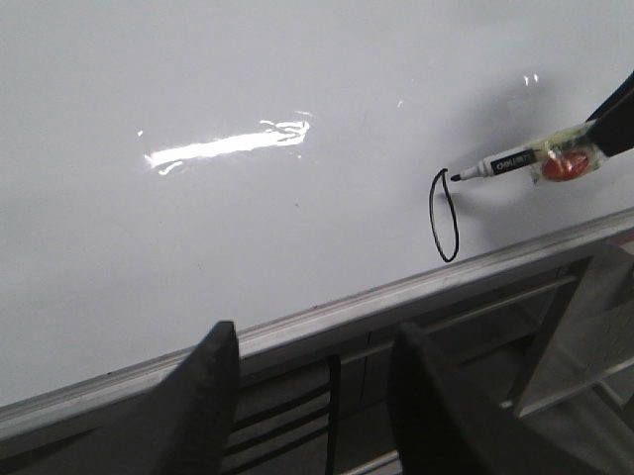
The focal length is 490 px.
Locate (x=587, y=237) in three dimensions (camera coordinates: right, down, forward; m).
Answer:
(0.230, 0.017, 0.420)

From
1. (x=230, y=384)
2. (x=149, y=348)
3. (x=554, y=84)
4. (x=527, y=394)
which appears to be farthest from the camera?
(x=527, y=394)

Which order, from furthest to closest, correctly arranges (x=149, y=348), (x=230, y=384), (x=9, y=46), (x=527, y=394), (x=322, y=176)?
(x=527, y=394) > (x=322, y=176) > (x=149, y=348) > (x=9, y=46) > (x=230, y=384)

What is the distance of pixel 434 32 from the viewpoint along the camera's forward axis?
1.173 feet

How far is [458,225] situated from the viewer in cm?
38.1

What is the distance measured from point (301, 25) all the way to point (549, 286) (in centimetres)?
37.9

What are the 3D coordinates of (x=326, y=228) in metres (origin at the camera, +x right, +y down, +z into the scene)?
(0.006, 0.007, 0.342)

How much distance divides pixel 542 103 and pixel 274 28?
0.223 m

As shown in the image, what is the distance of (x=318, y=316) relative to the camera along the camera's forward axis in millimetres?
343

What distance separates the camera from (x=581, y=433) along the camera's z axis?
109.2 centimetres

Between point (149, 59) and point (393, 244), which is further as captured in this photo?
point (393, 244)

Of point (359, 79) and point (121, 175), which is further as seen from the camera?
point (359, 79)

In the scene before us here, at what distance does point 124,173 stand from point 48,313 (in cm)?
9.1

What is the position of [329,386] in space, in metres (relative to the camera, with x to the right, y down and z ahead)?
(0.011, 0.157, 0.457)

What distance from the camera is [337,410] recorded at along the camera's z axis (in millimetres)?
488

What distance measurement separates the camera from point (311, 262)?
34.1cm

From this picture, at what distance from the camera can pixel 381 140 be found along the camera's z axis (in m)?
0.352

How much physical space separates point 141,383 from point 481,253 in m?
0.265

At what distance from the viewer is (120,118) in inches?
11.43

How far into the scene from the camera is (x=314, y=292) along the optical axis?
0.344 meters

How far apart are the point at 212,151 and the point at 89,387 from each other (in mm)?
161

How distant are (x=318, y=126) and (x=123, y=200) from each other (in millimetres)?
134

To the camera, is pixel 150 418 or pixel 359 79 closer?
pixel 150 418
